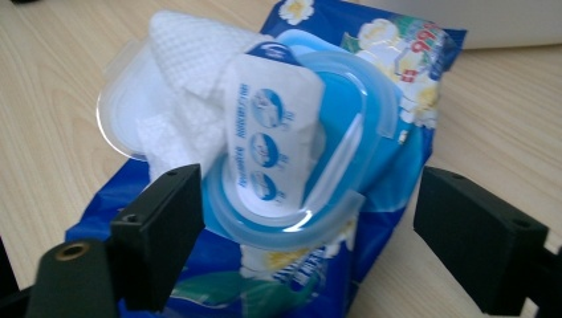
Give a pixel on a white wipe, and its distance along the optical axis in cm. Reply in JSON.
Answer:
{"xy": [191, 73], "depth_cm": 12.5}

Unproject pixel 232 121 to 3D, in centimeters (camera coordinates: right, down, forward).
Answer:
(-1.9, -1.5, 11.5)

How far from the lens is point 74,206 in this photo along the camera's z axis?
0.178 m

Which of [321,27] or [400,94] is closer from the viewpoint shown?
[400,94]

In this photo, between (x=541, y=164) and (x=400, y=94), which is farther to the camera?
(x=541, y=164)

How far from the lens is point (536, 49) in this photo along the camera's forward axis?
208 mm

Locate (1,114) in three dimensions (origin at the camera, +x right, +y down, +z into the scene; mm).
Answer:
(-216, -35, 222)

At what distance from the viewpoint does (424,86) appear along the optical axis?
0.123m

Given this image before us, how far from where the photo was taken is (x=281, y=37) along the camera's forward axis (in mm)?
157

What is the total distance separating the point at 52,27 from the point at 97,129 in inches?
6.05

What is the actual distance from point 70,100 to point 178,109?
0.504 feet

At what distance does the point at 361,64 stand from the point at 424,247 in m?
0.098

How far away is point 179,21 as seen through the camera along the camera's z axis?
0.422 ft

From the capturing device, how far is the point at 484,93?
7.57 inches

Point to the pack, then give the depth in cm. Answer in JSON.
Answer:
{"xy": [396, 166], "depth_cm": 12.1}

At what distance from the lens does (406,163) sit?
121mm

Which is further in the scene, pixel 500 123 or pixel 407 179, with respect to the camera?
pixel 500 123

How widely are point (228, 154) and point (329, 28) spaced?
8.6cm

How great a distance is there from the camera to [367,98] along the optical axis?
0.420 feet
